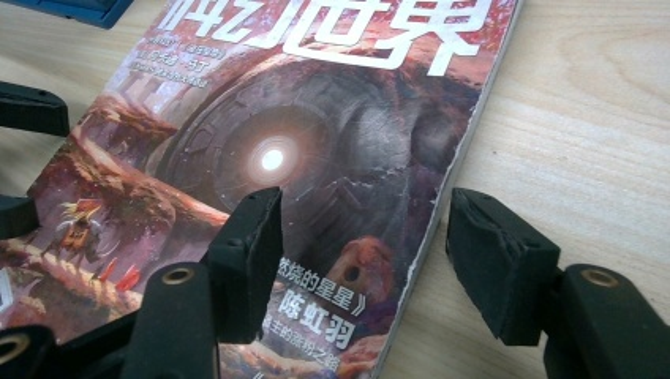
the camera and the point at 575,360 more than 0.028 metres apart? Return JSON.

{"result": true}

How much more depth does the point at 166,161 have than the point at 416,251 (m)? Return JSON.

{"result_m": 0.054}

In this picture, how far from the camera is the point at 253,65 (m)? Return JSON.

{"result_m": 0.155}

